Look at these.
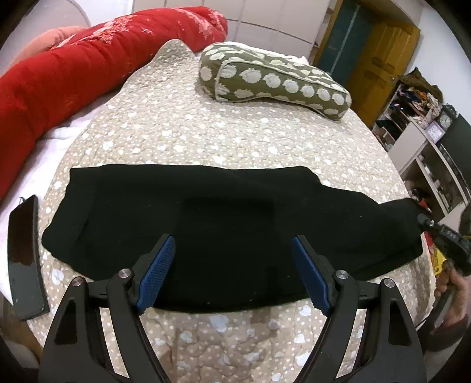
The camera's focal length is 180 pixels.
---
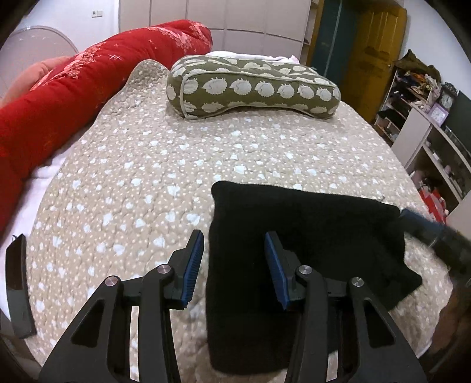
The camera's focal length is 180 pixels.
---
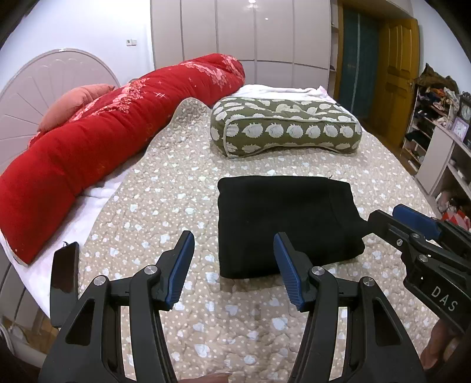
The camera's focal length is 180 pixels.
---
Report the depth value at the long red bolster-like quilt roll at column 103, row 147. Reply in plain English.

Roughly 335 millimetres.

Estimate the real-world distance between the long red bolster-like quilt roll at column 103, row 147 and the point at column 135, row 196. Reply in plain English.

About 157 millimetres apart.

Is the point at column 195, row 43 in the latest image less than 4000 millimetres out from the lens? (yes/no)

Yes.

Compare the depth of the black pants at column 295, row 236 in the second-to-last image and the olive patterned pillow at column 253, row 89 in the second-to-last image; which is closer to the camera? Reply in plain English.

The black pants, by the look of it.

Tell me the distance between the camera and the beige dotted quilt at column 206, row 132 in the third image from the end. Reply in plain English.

Its depth is about 279 millimetres.

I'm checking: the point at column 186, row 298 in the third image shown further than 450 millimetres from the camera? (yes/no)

No.

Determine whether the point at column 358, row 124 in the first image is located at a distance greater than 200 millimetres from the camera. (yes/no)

Yes.

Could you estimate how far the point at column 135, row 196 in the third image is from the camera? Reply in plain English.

That's 326 millimetres.

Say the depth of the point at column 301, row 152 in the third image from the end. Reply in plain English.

Depth: 298 millimetres.

